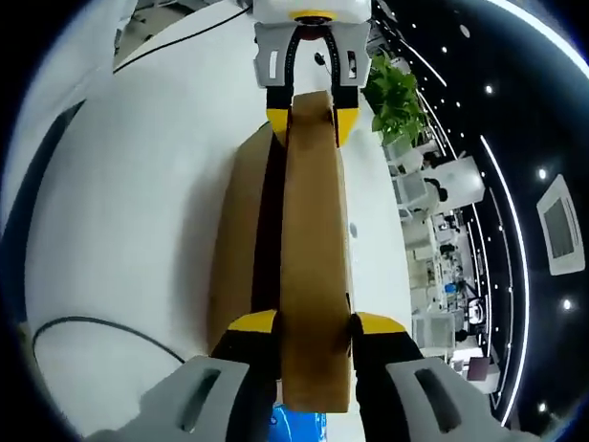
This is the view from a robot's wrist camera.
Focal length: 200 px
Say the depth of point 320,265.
It's 4.5 inches away.

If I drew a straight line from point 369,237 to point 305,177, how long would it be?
It's about 19.3 inches.

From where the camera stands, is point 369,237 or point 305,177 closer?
point 305,177

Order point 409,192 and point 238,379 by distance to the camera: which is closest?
It's point 238,379.

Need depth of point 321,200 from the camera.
About 5.2 inches from the camera.

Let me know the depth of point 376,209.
It's 27.0 inches away.

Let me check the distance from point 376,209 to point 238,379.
roughly 28.1 inches

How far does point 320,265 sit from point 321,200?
Close to 1.7 inches.

